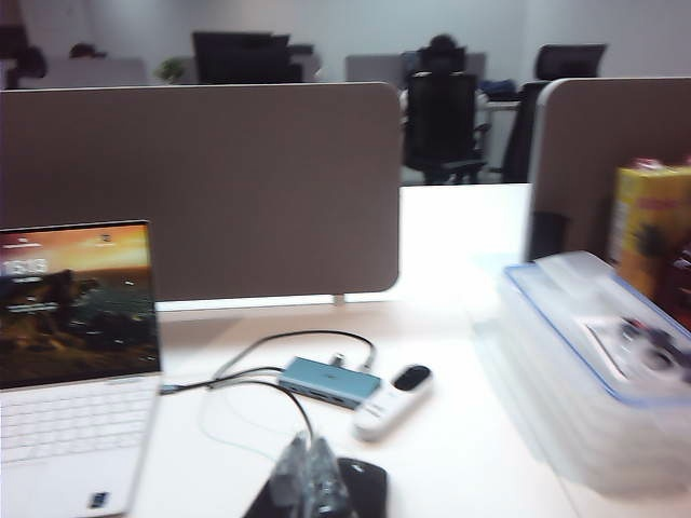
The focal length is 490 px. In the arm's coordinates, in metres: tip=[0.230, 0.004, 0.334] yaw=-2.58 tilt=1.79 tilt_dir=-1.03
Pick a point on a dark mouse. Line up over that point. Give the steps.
Dark mouse: at (362, 487)
Where the gripper would land: below the picture
Offset right in the picture ≈ -0.005 m
Offset up in the picture ≈ 0.261 m
Picture right, in the arm's axes = (cos(yaw), sin(yaw)) = (cos(-2.58), sin(-2.58)) = (-0.846, -0.533)
Picture up, in the arm's axes = (-sin(yaw), cos(yaw)) = (0.533, -0.846)
Move = offset right × picture right + offset up × picture up = -0.005 × (-0.846, -0.533) + 0.261 × (0.533, -0.846) = (0.143, -0.218) m
New position = tip + move = (0.230, 0.004) + (0.143, -0.218) = (0.373, -0.214) m
Distance to move = √(0.143² + (-0.218)²) = 0.261 m
Already lined up (within 0.02 m)? 0.261 ≥ 0.02, so no
